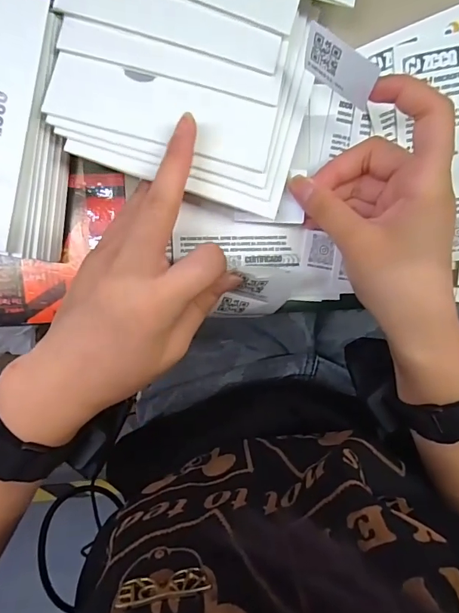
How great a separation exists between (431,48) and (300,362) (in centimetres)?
25.9

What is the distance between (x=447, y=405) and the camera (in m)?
0.232

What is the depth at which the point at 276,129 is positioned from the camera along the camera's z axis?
0.230m

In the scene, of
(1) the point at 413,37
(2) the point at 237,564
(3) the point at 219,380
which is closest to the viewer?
(2) the point at 237,564

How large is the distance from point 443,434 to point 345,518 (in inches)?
3.49

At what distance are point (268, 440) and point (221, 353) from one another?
0.139m

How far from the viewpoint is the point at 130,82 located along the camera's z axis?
22.3 cm

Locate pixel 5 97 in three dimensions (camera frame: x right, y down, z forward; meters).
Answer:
(-0.107, -0.100, 0.214)

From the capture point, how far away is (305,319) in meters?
0.442

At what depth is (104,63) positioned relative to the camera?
0.732ft

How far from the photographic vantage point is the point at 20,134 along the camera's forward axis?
8.58 inches

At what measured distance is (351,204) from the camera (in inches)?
9.69

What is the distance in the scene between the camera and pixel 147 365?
20.9 centimetres

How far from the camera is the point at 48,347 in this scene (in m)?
0.220

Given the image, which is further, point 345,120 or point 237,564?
point 345,120

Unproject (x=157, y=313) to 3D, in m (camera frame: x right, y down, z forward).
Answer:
(-0.032, 0.004, 0.196)

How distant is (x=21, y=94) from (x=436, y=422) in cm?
27.1

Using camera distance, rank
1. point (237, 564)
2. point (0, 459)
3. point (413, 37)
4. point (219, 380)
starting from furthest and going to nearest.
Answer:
point (219, 380) > point (413, 37) > point (0, 459) > point (237, 564)

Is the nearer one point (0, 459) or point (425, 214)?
point (425, 214)

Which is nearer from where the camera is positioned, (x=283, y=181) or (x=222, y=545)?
(x=222, y=545)

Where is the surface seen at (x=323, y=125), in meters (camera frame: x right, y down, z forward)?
(0.054, -0.104, 0.255)

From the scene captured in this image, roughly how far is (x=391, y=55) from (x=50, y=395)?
0.258m

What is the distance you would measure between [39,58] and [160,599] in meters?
0.243
